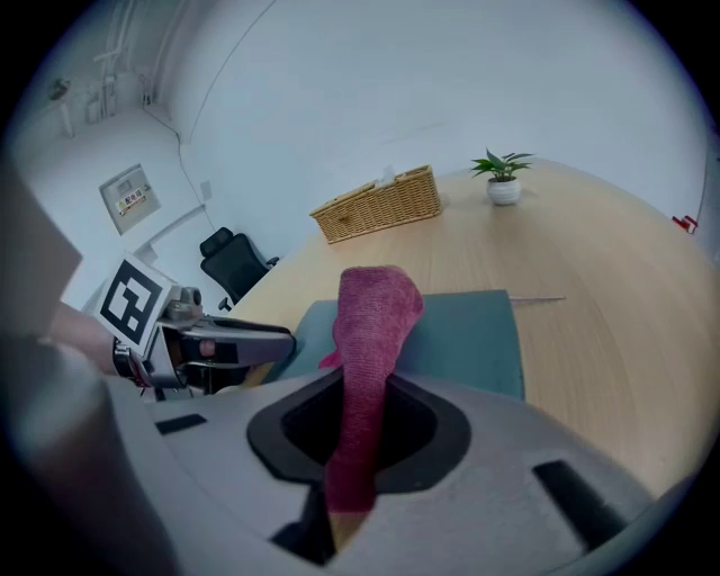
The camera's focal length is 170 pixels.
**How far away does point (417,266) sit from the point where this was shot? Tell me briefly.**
Estimated at 21.8 centimetres.

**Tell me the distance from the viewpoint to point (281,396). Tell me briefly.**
It's 6.1 centimetres away.

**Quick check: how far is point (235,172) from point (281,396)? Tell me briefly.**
Straight line: 172.4 centimetres.

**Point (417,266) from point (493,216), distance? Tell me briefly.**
Straight line: 17.0 centimetres.

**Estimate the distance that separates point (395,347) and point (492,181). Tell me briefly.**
I get 33.8 centimetres.

